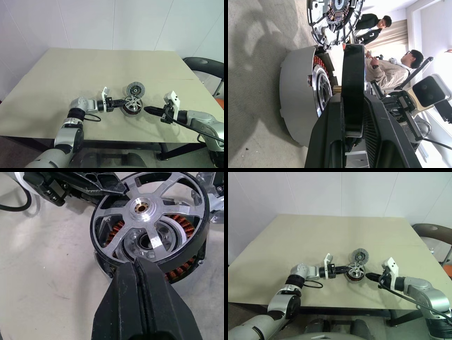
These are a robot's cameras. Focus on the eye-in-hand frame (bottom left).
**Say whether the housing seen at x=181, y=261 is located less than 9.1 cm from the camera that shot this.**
no

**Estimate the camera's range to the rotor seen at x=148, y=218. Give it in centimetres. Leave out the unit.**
13.5

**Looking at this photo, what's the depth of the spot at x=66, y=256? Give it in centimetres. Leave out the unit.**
20.7

